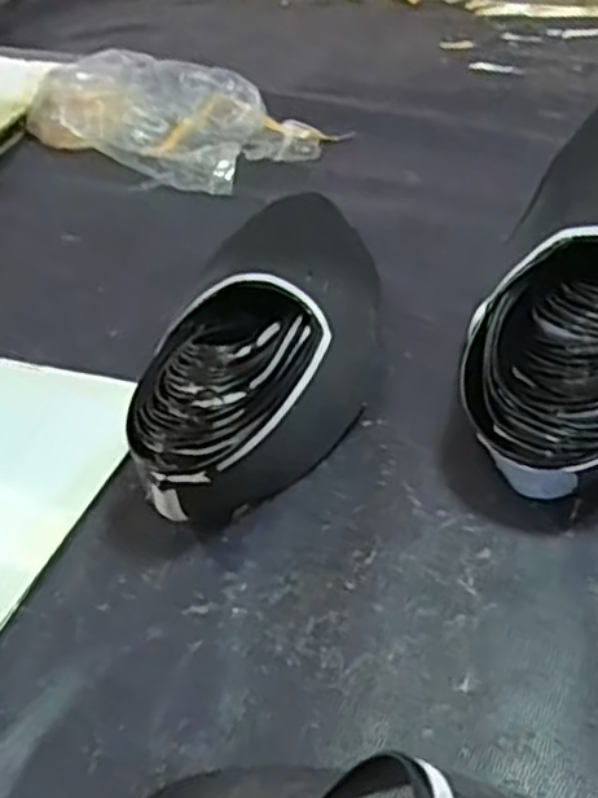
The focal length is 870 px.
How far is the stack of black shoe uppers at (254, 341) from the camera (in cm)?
55.4
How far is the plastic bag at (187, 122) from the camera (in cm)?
86.7
